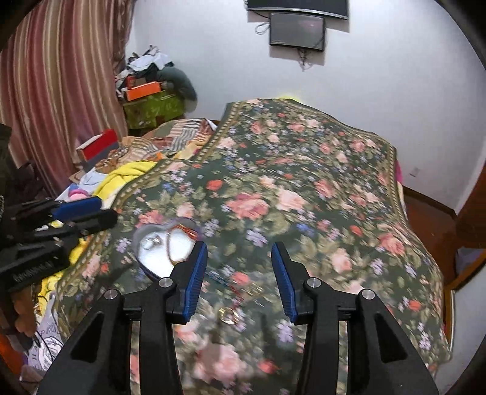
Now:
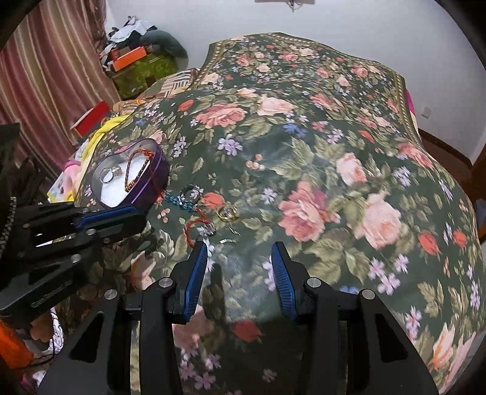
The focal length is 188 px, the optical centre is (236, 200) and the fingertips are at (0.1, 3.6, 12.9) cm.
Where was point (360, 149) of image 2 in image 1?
[350, 244]
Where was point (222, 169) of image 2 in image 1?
[249, 255]
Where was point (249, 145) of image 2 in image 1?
[271, 239]
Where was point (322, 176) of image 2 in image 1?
[320, 266]
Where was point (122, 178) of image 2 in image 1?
[163, 249]
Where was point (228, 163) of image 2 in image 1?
[254, 252]
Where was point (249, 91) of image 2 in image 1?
[270, 181]
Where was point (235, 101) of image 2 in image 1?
[259, 191]
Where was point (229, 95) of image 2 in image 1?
[253, 183]
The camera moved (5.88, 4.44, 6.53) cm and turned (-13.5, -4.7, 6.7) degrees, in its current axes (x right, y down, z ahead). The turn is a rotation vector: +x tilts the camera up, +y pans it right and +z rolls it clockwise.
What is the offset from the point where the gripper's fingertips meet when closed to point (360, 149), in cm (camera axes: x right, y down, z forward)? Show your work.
Match in image 1: (350, 244)
Lens distortion: too large to triangulate
Depth ≈ 16.5 cm
Right of the camera ≈ 13.4 cm
Down from the camera ≈ -5.6 cm
From the fingertips = (right, down, depth) − fingertips = (13.4, -5.6, 16.5) − (0.1, 3.6, 12.9) = (13.3, -9.2, 3.6) cm
If I closed now, would that point be between the fingertips? no
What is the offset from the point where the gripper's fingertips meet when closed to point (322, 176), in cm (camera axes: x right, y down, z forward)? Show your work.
Match in image 1: (320, 266)
Lens distortion: too large to triangulate
Depth ≈ 16.7 cm
Right of the camera ≈ 8.3 cm
Down from the camera ≈ -2.3 cm
From the fingertips = (right, down, depth) − fingertips = (8.3, -2.3, 16.7) − (0.1, 3.6, 12.9) = (8.2, -5.9, 3.8) cm
If I closed now, would that point be between the fingertips? no
